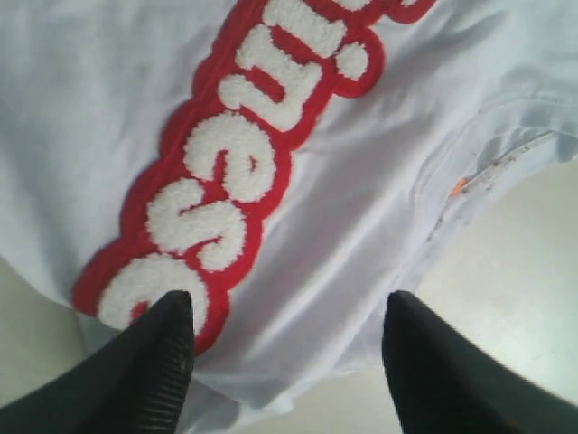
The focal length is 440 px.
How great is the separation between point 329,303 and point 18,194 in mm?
149

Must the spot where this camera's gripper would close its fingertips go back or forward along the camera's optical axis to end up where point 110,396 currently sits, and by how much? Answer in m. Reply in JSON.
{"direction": "back", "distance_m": 0.050}

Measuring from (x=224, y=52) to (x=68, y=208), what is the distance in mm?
96

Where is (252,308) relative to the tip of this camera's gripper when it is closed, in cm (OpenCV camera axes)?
(-1.9, 2.0, 10.1)

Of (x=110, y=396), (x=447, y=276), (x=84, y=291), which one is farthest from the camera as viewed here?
(x=447, y=276)

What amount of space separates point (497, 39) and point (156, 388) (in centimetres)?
24.3

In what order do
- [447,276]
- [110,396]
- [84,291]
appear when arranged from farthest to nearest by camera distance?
[447,276], [84,291], [110,396]

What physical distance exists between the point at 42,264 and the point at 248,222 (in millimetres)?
92

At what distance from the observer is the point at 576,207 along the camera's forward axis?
12.12 inches

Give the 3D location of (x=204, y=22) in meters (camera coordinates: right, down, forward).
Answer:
(-0.037, -0.079, 0.200)

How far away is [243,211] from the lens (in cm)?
21.7

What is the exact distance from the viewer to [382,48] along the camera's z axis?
0.757 feet

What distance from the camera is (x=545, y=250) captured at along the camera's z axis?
1.011 feet

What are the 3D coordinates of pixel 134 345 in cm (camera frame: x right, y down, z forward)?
(-3.0, 2.8, 8.7)

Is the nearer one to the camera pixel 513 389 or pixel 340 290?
pixel 513 389

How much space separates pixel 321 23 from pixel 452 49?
0.073 m

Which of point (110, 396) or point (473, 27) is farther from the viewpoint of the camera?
point (473, 27)

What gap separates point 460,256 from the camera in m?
0.286

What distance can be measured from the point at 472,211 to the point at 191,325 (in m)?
0.209

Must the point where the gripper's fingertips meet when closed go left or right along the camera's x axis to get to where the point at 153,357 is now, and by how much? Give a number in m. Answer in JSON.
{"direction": "left", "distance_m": 0.028}

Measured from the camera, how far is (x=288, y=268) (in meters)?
0.222

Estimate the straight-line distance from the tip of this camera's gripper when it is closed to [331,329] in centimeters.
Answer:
11.2

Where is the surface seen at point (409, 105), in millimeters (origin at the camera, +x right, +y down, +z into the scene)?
(63, -48, 231)

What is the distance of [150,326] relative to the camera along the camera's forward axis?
0.094m

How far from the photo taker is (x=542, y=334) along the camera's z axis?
0.327 metres

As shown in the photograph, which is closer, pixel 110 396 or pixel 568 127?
pixel 110 396

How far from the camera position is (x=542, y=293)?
31.7cm
